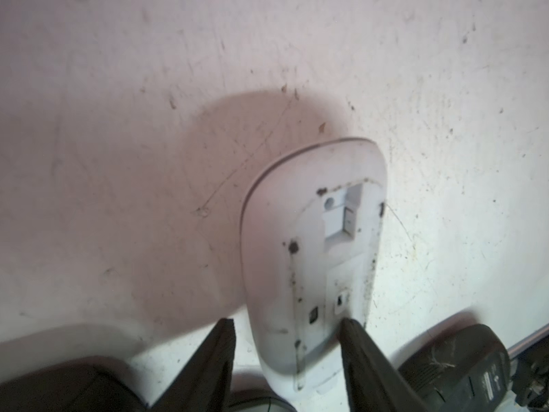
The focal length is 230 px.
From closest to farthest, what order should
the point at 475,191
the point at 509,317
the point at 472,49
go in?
the point at 472,49
the point at 475,191
the point at 509,317

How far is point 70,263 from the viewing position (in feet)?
0.27

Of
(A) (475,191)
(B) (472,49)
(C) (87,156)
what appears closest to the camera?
(C) (87,156)

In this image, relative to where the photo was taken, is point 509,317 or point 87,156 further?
point 509,317

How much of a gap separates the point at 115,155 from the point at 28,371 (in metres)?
0.09

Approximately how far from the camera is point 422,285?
13.8cm

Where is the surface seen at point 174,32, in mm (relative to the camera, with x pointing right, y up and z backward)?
(-30, 48, -70)

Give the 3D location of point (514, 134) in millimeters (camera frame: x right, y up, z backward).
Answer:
(132, 37, -119)

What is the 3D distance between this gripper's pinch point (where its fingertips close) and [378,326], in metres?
0.07

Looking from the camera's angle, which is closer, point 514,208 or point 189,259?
point 189,259

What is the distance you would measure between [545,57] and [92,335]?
0.784ft

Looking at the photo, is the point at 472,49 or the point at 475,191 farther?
the point at 475,191

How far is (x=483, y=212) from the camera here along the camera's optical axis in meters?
0.13

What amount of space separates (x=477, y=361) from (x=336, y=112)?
17.2cm

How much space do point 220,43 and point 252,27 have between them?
0.01m

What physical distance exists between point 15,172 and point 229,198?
0.06m

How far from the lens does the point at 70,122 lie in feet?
0.23

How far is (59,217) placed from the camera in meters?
0.08

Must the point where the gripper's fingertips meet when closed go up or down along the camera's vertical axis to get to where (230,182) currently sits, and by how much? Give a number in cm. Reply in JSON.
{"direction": "up", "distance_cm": 5.8}

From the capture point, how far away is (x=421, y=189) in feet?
0.37

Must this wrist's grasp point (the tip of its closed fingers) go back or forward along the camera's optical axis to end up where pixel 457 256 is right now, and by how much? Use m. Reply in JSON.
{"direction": "forward", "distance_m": 0.042}

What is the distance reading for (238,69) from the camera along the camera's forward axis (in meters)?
0.08

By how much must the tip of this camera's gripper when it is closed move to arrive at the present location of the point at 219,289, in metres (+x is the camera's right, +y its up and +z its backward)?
(-0.029, 0.016, -0.006)

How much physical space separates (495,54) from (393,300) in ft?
0.42

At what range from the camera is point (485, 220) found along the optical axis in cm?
13.5

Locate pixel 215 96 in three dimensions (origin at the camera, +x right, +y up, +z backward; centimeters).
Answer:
(-2.0, 3.4, -7.8)

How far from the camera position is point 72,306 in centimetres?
8.8
